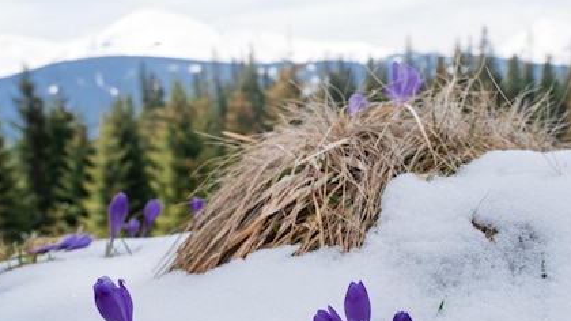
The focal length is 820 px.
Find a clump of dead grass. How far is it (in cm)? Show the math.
Position in the image: (350, 167)
Edge pixels: (170, 265), (545, 97)
Apparent size = √((545 − 170)² + (265 − 97)²) = 411 px
Real size ≈ 34.0 cm
Depth = focal length × real size ÷ apparent size = 820 × 34.0 ÷ 411 = 67.8 cm
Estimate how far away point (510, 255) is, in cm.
55.1
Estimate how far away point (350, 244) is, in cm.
59.6
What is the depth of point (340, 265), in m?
0.575
